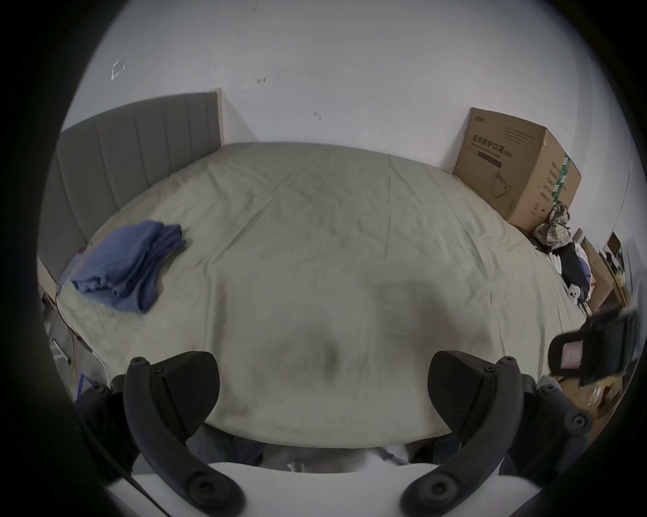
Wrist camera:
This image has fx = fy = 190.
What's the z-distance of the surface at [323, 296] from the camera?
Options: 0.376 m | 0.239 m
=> 0.239 m
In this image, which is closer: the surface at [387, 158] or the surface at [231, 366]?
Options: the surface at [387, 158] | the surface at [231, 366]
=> the surface at [231, 366]
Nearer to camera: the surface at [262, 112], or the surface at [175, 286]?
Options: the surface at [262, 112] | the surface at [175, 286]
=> the surface at [175, 286]
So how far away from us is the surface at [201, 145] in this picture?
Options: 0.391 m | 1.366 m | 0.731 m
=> 0.731 m
